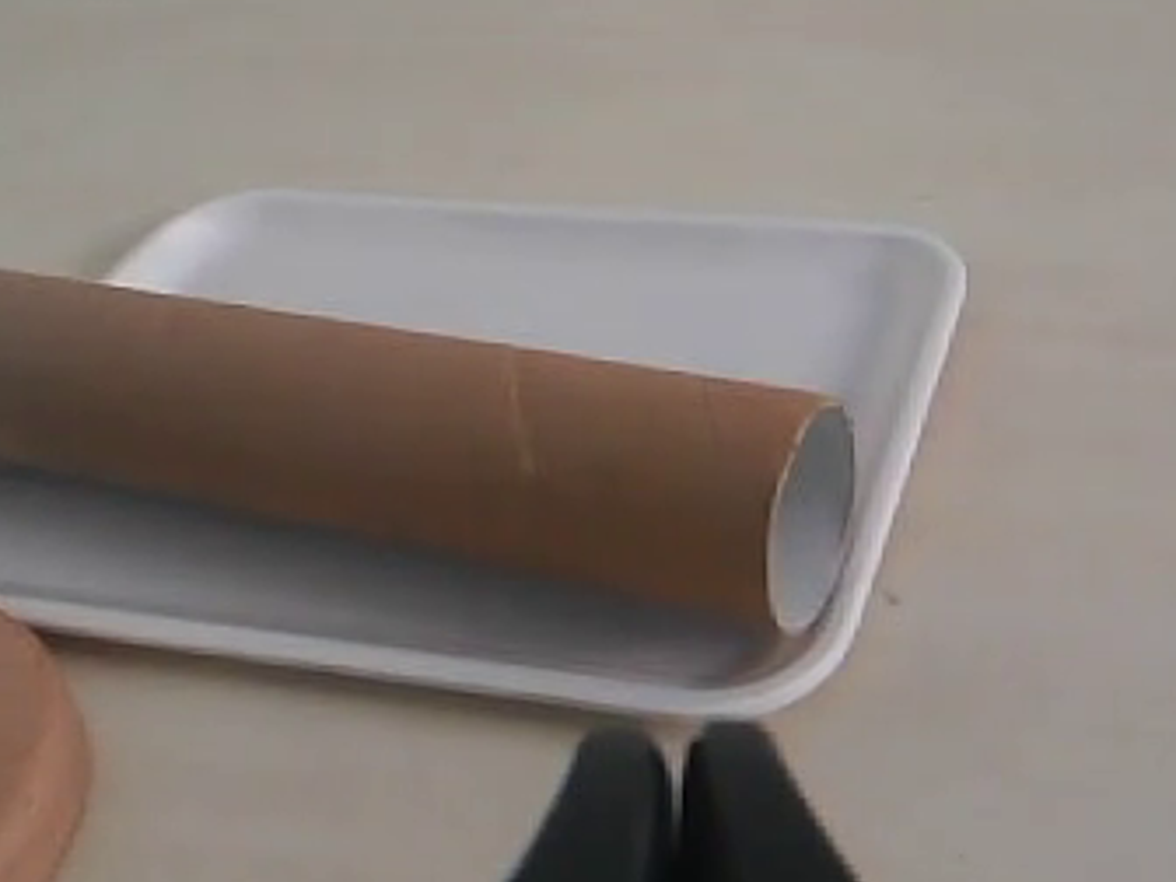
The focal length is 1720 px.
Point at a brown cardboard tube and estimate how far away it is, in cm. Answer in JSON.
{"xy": [673, 488], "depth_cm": 35.6}
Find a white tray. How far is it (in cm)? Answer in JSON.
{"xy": [827, 306], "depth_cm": 49.3}
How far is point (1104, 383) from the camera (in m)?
0.452
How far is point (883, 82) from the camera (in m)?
0.616
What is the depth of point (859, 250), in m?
0.509
